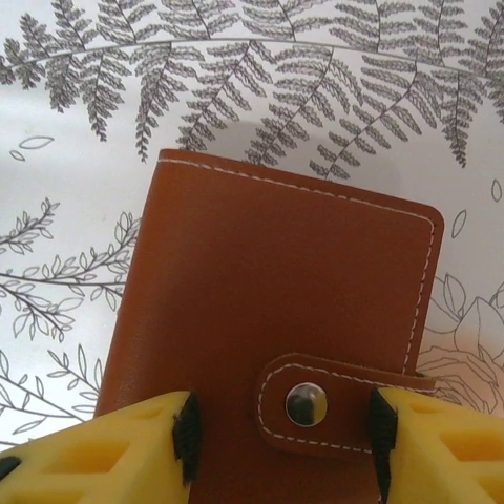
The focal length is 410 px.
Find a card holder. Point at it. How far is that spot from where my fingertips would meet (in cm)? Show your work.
Where the fingertips would meet: at (285, 407), depth ≈ 9.3 cm
Card holder: at (266, 306), depth ≈ 9.3 cm
Ahead = object depth - fingertip depth = 9.3 - 9.3 = 0.0 cm
Right of the fingertips ≈ -0.4 cm
Down from the fingertips ≈ -2.3 cm
Straight-line distance = √(ahead² + right² + down²) = √(0.0² + (-0.4)² + (-2.3)²) = 2.3 cm
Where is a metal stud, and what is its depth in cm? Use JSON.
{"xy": [306, 404], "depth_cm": 9.0}
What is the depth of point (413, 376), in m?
0.10
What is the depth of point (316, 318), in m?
0.09
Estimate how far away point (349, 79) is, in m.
0.12
